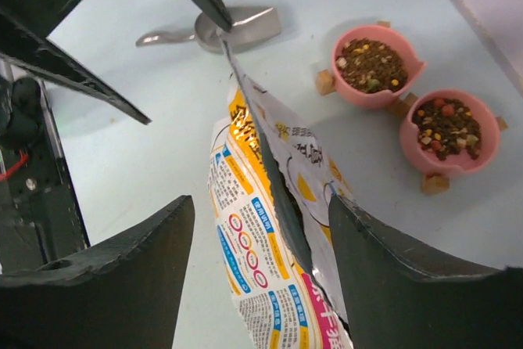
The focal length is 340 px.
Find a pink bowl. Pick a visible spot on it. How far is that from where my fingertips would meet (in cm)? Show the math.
Where the fingertips would meet: at (261, 201), depth ≈ 14.9 cm
Pink bowl: at (458, 165), depth ≈ 48.0 cm
Ahead = object depth - fingertip depth = 48.0 - 14.9 = 33.1 cm
Right of the fingertips ≈ 28.2 cm
Down from the fingertips ≈ -1.3 cm
Total distance = sqrt(ahead^2 + right^2 + down^2) = sqrt(33.1^2 + 28.2^2 + (-1.3)^2) = 43.5 cm
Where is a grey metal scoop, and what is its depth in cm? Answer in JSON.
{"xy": [256, 27], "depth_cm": 55.5}
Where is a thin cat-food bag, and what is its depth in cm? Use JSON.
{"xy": [281, 301], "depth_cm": 28.9}
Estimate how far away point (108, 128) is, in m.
0.534
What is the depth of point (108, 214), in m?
0.495
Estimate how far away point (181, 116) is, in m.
0.537
